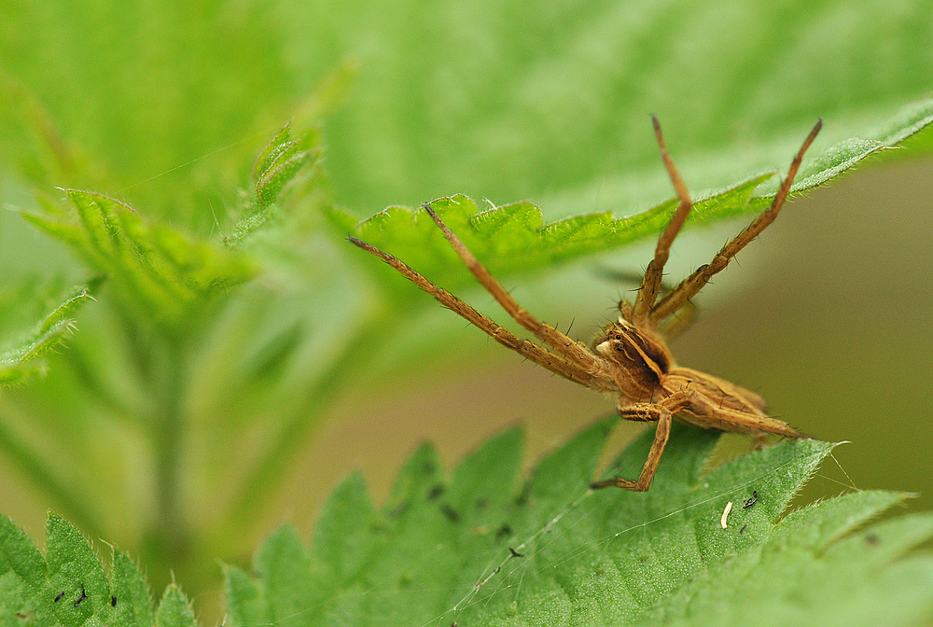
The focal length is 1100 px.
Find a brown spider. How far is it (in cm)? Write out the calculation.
Pixel: (633, 337)
Opposite edges: (353, 240), (800, 434)
Apparent span = sqrt((800 - 353)^2 + (434 - 240)^2) = 487 px
True span ≈ 2.7 cm
Distance = focal length * true span / apparent span = 1100 * 2.7 / 487 = 6.1 cm
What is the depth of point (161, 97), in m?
0.06
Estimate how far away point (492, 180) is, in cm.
7.2
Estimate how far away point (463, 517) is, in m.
0.06
